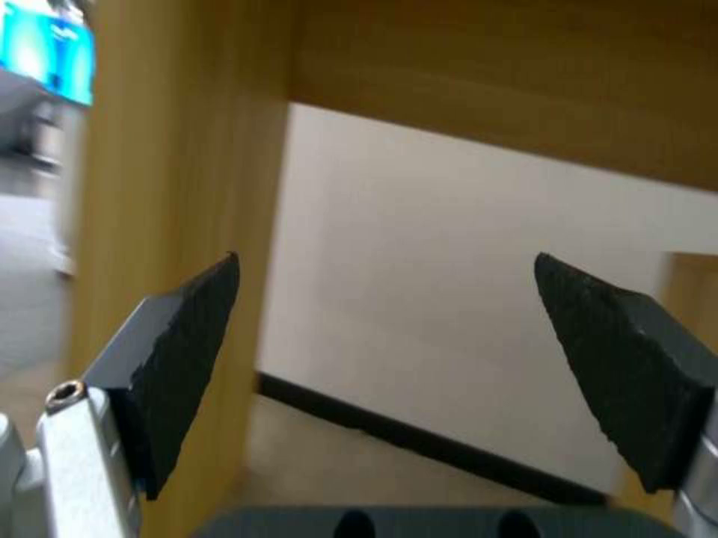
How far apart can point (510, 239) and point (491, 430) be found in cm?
33.3

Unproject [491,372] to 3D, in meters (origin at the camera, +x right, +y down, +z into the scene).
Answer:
(0.298, 0.177, 0.842)

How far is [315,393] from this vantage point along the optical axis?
918 millimetres

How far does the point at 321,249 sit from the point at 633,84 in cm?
63.5

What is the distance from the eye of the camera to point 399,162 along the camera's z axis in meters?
0.85

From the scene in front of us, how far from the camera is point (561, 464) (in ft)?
2.71

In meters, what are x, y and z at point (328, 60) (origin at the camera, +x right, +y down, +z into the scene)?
(-0.051, -0.246, 0.573)

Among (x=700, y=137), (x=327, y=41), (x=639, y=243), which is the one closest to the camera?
(x=700, y=137)

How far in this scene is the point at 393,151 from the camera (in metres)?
0.85

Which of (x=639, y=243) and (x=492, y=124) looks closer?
(x=492, y=124)

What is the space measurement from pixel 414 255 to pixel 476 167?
20.2cm

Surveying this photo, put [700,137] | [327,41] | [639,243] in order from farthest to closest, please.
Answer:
[639,243] → [327,41] → [700,137]

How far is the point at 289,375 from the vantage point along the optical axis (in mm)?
930

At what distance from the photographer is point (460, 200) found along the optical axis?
0.83m

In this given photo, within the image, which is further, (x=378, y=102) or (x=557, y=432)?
(x=557, y=432)

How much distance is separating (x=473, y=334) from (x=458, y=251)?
0.15 meters

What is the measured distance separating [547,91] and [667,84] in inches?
5.08

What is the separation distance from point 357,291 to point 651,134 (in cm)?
59.1

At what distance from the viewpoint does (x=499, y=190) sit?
81.1 centimetres

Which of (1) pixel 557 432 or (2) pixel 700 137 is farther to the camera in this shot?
(1) pixel 557 432

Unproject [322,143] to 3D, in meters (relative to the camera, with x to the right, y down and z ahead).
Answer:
(-0.092, -0.227, 0.877)

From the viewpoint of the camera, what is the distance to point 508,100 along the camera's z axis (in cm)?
49.7

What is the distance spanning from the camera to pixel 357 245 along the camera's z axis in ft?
2.88
